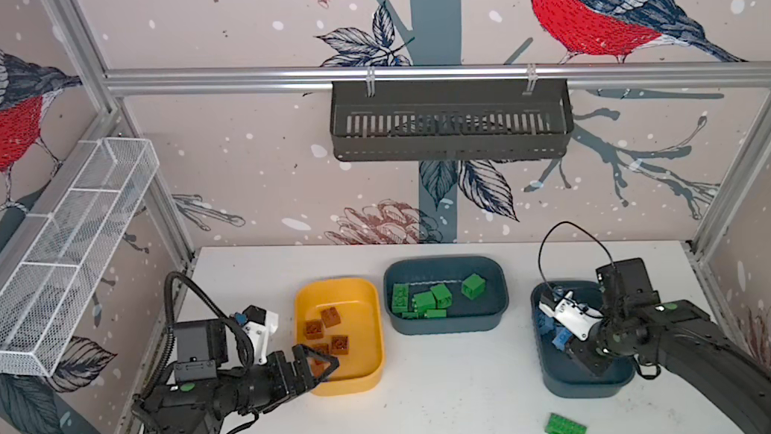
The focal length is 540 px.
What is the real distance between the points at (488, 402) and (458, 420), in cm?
7.0
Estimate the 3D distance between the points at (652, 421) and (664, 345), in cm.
39.4
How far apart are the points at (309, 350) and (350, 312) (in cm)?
35.2
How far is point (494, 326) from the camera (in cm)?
109.9
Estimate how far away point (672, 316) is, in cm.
65.0
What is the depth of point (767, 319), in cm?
104.5
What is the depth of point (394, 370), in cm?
103.8
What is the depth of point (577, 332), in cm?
82.3
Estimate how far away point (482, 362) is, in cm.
105.8
